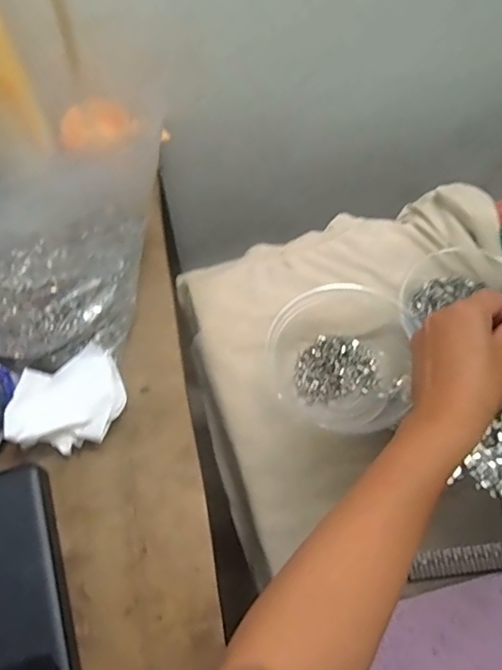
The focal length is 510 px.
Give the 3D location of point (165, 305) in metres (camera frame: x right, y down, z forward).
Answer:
(-0.079, -0.027, 0.471)

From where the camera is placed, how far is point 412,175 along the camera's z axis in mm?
844

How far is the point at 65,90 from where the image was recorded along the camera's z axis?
1.556 ft

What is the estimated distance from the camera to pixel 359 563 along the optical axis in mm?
283

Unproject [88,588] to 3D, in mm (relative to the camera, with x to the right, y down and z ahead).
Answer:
(-118, 184, 372)

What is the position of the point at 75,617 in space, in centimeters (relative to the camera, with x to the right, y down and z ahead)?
(-12.4, 20.0, 36.3)

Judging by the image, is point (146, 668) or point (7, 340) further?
point (7, 340)

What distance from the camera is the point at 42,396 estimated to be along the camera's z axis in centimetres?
39.3

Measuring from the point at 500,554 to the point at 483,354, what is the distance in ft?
0.578

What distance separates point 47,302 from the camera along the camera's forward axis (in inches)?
16.13

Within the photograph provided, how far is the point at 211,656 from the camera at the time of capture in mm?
354

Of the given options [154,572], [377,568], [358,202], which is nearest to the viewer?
[377,568]

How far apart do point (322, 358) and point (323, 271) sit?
100mm

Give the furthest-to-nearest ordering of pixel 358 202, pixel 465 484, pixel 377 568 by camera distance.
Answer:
1. pixel 358 202
2. pixel 465 484
3. pixel 377 568

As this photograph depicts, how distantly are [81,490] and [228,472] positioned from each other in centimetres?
14.6

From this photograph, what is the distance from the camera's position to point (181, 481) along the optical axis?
0.404 meters

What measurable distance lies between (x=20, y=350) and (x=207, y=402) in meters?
0.186

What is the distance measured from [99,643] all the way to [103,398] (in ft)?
0.558

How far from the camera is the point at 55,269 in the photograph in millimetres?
413

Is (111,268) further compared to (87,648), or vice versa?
(111,268)

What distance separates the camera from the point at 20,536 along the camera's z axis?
0.364 meters

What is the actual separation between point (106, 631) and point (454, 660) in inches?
10.05

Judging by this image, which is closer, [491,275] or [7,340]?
[7,340]
